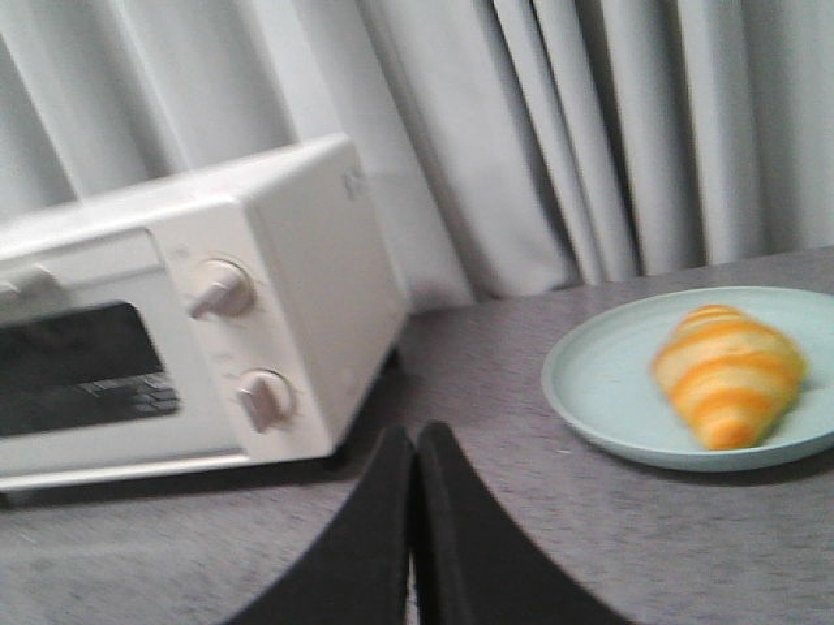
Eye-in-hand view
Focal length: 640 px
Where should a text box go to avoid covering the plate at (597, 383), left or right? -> Left.
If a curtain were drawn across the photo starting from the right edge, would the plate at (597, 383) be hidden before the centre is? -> Yes.
